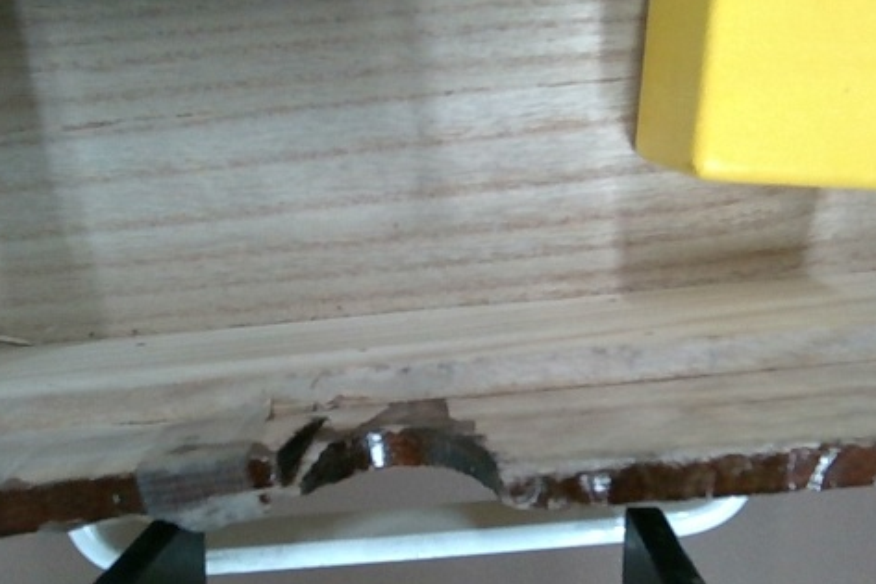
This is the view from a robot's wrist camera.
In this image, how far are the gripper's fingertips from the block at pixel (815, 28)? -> approx. 135 millimetres
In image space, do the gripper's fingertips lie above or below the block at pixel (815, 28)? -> below
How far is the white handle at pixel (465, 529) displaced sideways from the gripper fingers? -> right by 12 millimetres
